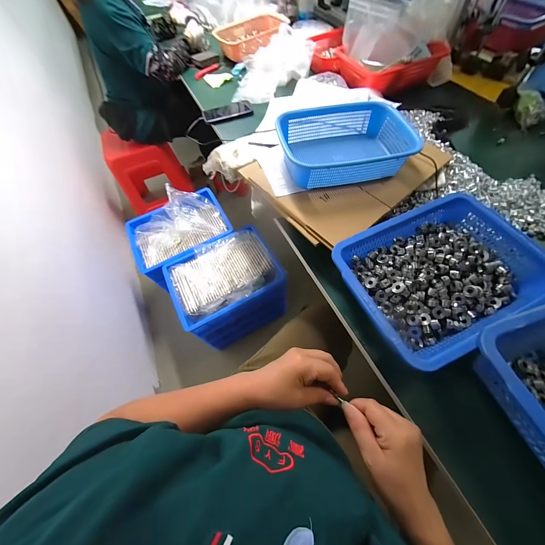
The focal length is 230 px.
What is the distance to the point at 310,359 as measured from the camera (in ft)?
0.979

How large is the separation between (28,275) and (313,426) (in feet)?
3.514

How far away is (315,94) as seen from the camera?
0.684 meters

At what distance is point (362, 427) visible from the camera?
10.99 inches

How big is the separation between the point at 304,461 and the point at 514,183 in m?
0.792

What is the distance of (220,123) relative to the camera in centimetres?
79.1

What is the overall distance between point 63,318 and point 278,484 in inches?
44.90

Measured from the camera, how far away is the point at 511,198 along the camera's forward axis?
536mm

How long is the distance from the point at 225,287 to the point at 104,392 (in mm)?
810

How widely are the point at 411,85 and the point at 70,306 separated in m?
1.555

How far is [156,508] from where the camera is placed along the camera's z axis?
14.8 centimetres

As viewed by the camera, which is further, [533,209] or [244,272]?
[244,272]

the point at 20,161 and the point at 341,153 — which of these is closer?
the point at 341,153

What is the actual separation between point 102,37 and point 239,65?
0.486 m

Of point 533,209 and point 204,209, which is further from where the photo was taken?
point 204,209

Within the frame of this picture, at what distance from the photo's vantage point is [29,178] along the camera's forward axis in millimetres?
839

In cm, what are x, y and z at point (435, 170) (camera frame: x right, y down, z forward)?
(38.0, -23.7, 54.2)

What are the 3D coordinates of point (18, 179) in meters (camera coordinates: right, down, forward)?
(-0.862, -0.317, 0.789)

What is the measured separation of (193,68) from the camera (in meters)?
0.968

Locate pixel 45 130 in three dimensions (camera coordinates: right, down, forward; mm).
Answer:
(-937, -589, 962)

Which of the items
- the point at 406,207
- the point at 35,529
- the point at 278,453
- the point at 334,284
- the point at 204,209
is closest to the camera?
the point at 35,529

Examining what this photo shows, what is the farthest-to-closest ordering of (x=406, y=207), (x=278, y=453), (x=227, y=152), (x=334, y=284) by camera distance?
(x=227, y=152) → (x=406, y=207) → (x=334, y=284) → (x=278, y=453)

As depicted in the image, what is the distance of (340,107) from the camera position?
561 millimetres
